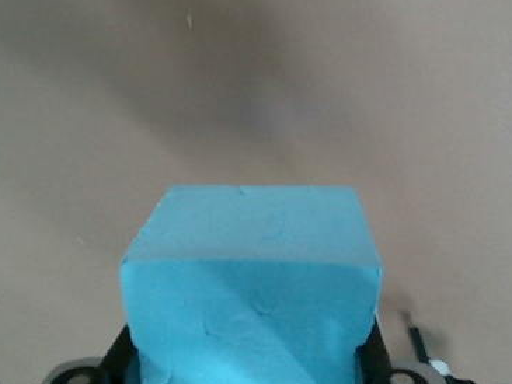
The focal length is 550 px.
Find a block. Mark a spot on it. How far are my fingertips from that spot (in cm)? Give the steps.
Where the fingertips would meet: at (255, 331), depth ≈ 16.4 cm
Block: at (251, 285), depth ≈ 12.0 cm
Forward = object depth − fingertip depth = 12.0 − 16.4 = -4.4 cm
Right of the fingertips ≈ 0.2 cm
Down from the fingertips ≈ -2.7 cm
Distance = √(forward² + right² + down²) = √((-4.4)² + 0.2² + (-2.7)²) = 5.2 cm
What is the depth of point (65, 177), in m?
0.347
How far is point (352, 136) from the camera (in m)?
0.336
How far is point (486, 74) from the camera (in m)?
0.315
